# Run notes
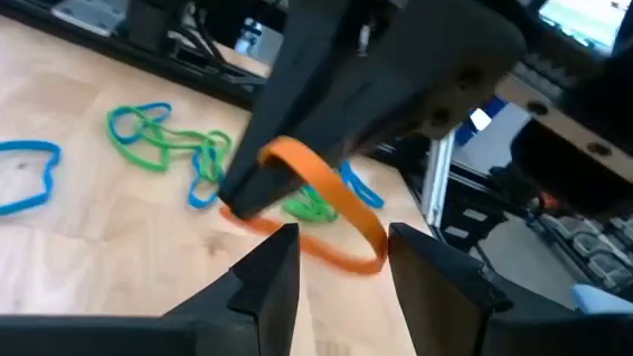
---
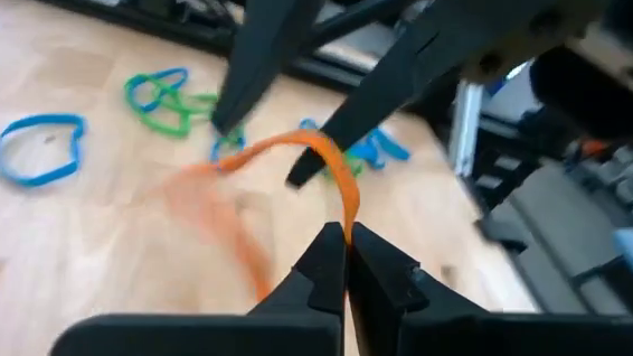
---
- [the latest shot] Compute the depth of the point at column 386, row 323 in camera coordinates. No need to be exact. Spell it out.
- Seven centimetres.
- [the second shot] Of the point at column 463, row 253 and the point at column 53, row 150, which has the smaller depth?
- The point at column 53, row 150.
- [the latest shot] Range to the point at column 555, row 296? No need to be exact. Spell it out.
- One hundred seventy-four centimetres.
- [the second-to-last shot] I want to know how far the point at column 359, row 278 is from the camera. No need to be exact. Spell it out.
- Thirty centimetres.
